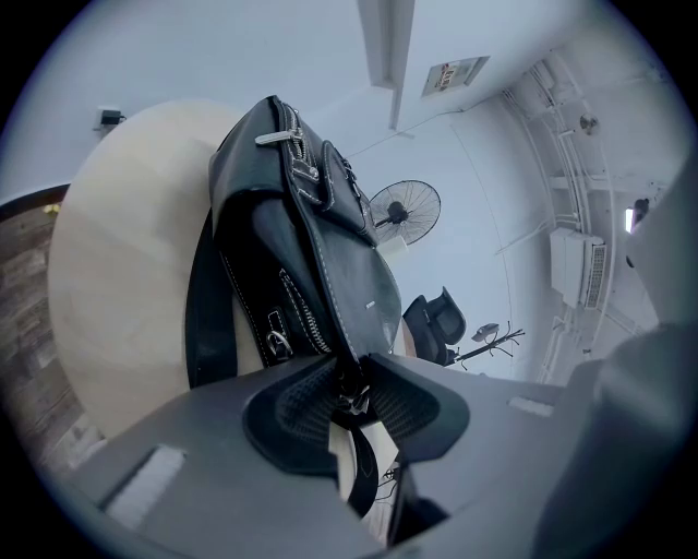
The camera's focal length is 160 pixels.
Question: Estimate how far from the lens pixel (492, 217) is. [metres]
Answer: Approximately 1.434 m

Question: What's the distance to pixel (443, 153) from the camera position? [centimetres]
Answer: Approximately 127.3 cm

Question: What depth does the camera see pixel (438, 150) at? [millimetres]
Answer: Approximately 1265 mm

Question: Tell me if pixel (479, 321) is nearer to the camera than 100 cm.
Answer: No

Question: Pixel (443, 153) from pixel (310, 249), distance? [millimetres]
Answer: Approximately 1952 mm

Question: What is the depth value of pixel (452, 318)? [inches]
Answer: Approximately 28.3 in

